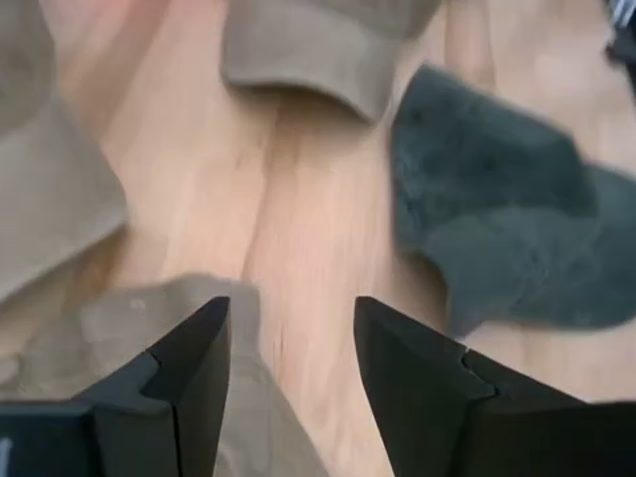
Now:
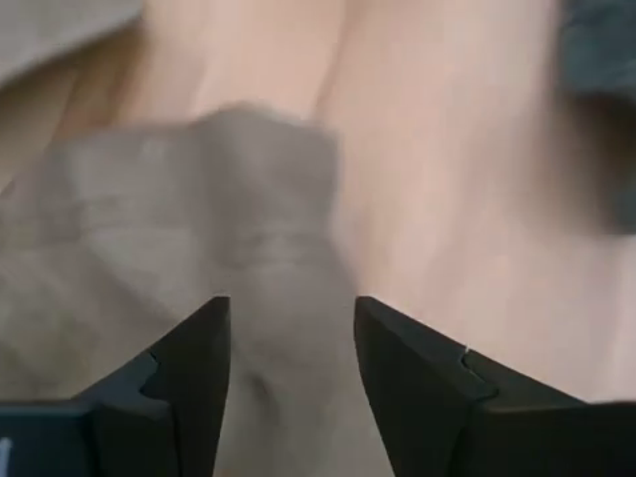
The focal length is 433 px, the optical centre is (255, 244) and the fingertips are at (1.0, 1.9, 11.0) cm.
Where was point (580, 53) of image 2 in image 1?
[405, 227]
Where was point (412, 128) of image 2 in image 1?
[308, 279]
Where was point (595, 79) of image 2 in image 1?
[415, 244]
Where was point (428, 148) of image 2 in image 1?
[319, 291]
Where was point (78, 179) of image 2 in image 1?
[86, 329]
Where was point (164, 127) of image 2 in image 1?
[144, 289]
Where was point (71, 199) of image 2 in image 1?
[81, 342]
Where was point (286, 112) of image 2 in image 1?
[222, 276]
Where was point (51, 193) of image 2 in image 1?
[66, 340]
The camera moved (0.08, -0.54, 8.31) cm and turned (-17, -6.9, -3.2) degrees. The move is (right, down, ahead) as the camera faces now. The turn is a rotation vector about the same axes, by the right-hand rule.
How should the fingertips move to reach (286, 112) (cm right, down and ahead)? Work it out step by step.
In image 1: (222, 276)
Lens distortion: small
Without the rotation = (222, 276) rotated by (17, 6.9, 3.2) degrees = (276, 145)
Disparity in y = 145 - 112 = 33 px
Pixels from centre = 145 - 244 = -99 px
Depth = (focal length × move down - pixels from centre × move ahead) / disparity = (433 × (-0.54) - (-99) × 8.31) / 33 = (-233.82 - (-822.69)) / 33 = 588.87 / 33 = 17.8 cm
Right of the camera = (x - centre x) × depth / focal length = (286 - 255) × 17.8 / 433 = 1.3 cm
Down from the camera = (y - centre y) × depth / focal length = (112 - 244) × 17.8 / 433 = -5.4 cm
Offset = (right, down, depth) - fingertips = (1.3, -5.4, 17.8) - (1.0, 1.9, 11.0) = (0.3, -7.3, 6.8) cm
Would closing now pinch that exact spot? no
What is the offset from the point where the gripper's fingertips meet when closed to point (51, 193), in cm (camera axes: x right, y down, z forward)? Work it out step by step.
In image 1: (66, 340)
Lens distortion: small
Without the rotation = (66, 340) rotated by (17, 6.9, 3.2) degrees = (127, 200)
Disparity in x = 127 - 51 = 76 px
Pixels from centre = 127 - 255 = -128 px
Depth = (focal length × move right - pixels from centre × move ahead) / disparity = (433 × 0.08 - (-128) × 8.31) / 76 = (34.64 - (-1063.68)) / 76 = 1098.32 / 76 = 14.5 cm
Right of the camera = (x - centre x) × depth / focal length = (51 - 255) × 14.5 / 433 = -6.8 cm
Down from the camera = (y - centre y) × depth / focal length = (193 - 244) × 14.5 / 433 = -1.7 cm
Offset = (right, down, depth) - fingertips = (-6.8, -1.7, 14.5) - (1.0, 1.9, 11.0) = (-7.8, -3.6, 3.5) cm
Would closing now pinch that exact spot? no
